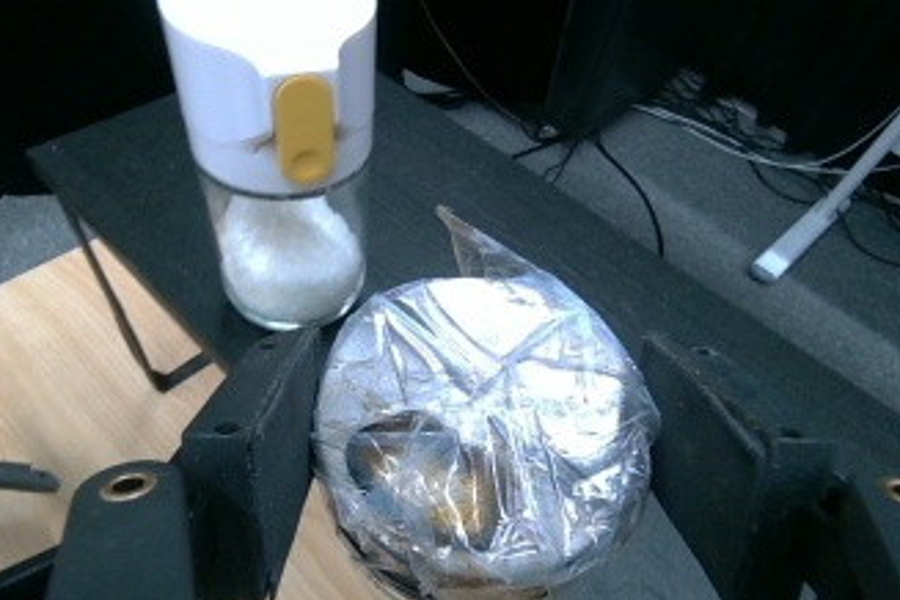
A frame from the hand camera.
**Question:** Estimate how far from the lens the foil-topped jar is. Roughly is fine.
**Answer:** 0.08m

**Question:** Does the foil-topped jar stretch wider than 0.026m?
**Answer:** yes

